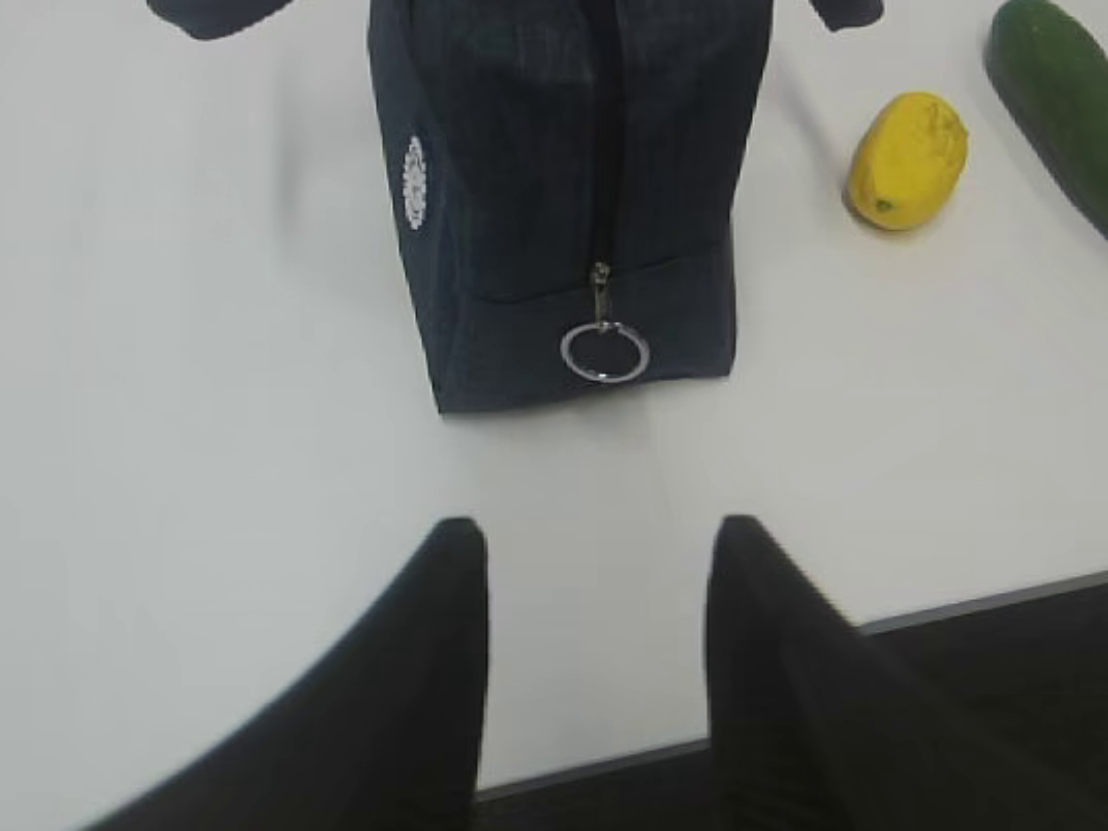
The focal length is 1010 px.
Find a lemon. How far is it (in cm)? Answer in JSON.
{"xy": [908, 164], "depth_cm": 48.3}
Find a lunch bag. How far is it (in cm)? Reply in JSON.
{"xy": [569, 108], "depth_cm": 30.7}
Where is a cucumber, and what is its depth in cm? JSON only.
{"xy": [1100, 133], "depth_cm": 50.2}
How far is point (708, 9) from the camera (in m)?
0.314
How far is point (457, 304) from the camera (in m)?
0.370
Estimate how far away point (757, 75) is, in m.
0.328
